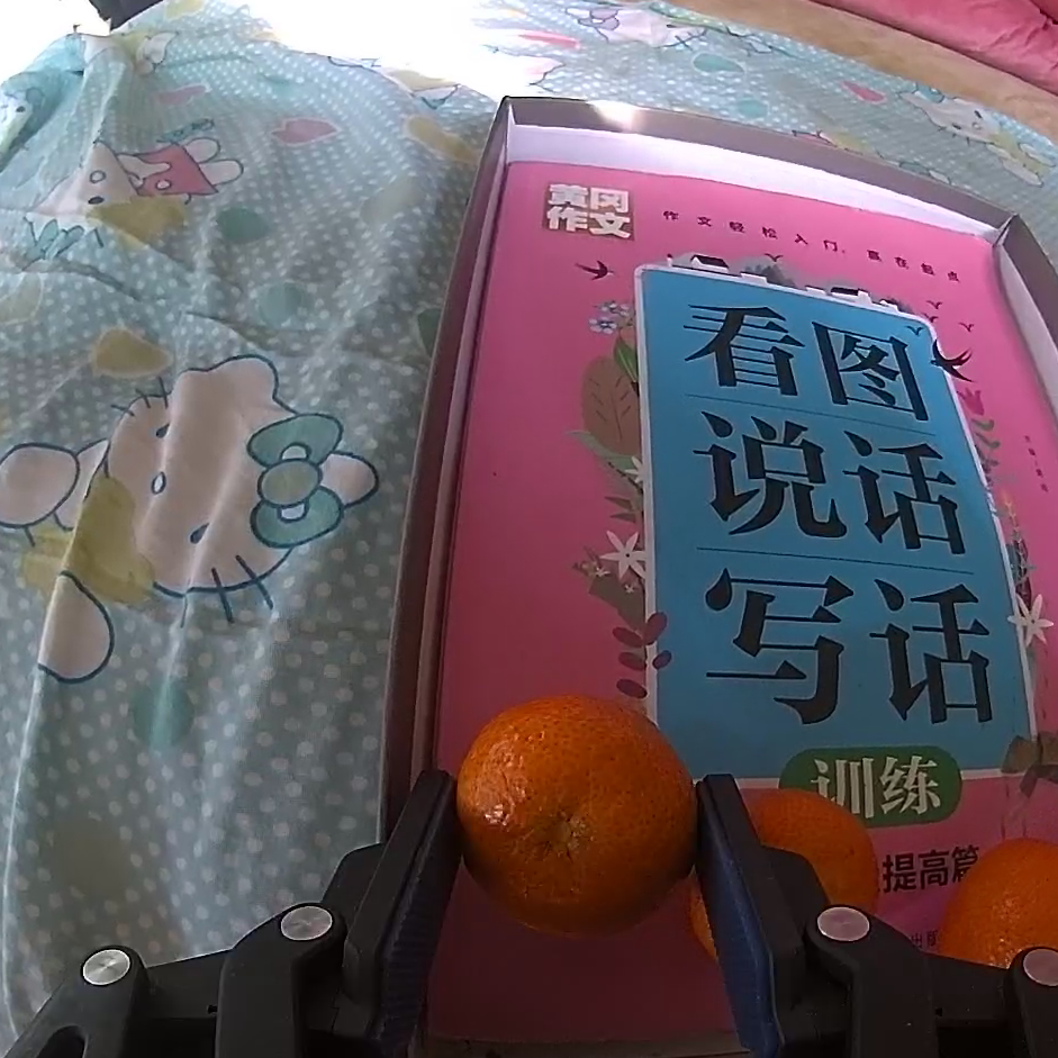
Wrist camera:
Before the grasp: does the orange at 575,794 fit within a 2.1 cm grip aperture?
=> No.
